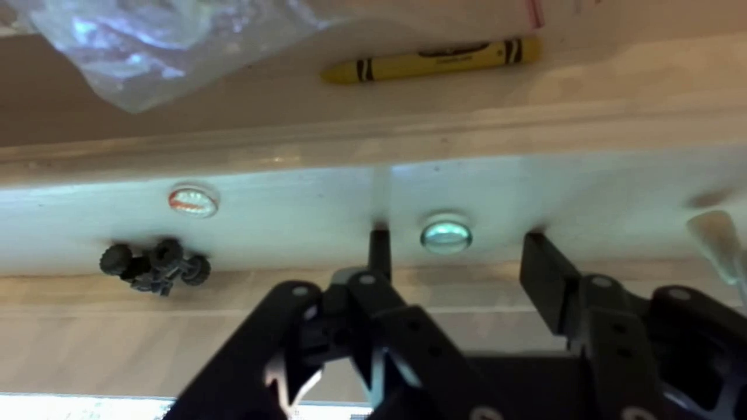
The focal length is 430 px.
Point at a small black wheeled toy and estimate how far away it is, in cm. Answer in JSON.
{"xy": [157, 267], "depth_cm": 17.5}
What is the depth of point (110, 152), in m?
0.15
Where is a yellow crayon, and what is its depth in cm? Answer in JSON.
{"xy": [432, 60], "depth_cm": 17.4}
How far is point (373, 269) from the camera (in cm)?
13.4
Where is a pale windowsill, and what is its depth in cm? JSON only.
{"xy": [303, 219], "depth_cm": 15.7}
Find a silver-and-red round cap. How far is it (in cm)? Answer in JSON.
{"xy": [194, 202], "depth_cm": 14.6}
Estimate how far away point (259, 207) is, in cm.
15.1
